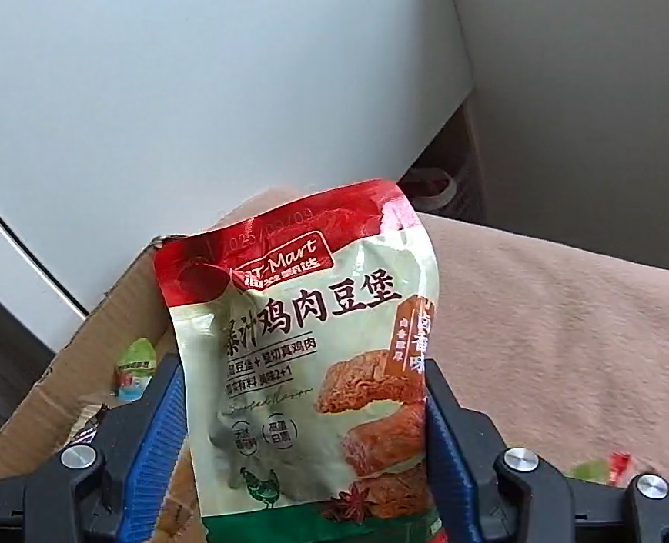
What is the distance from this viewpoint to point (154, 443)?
84 millimetres

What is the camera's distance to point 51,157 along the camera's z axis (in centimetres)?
28.3

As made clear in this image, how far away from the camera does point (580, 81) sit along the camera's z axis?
56.0 cm

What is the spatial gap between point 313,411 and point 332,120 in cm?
42.9

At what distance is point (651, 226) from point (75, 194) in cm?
77.7

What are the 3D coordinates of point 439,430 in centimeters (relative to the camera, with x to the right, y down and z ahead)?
(2.1, 3.2, 9.0)

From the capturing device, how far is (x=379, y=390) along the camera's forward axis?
10.1 cm

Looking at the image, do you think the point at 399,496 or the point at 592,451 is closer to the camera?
the point at 399,496

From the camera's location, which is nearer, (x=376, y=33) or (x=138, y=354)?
(x=138, y=354)

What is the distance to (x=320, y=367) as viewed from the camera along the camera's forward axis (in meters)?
0.104

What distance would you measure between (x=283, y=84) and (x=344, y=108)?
0.092 metres

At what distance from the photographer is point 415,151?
0.619m

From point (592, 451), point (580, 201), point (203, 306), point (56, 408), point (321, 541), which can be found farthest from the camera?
point (580, 201)

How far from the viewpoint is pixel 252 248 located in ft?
0.390

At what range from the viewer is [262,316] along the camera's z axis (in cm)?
11.0

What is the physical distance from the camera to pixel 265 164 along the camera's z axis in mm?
435

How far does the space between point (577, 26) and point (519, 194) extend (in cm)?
34.2

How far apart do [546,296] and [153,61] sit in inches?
12.70

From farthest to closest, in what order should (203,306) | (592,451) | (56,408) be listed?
(56,408)
(592,451)
(203,306)

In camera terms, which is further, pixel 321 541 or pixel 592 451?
pixel 592 451

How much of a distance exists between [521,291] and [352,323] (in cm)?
19.6

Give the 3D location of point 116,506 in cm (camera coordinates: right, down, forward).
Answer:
(-3.6, 4.0, 6.7)

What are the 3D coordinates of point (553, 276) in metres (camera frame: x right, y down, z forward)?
(0.134, 0.004, 0.267)
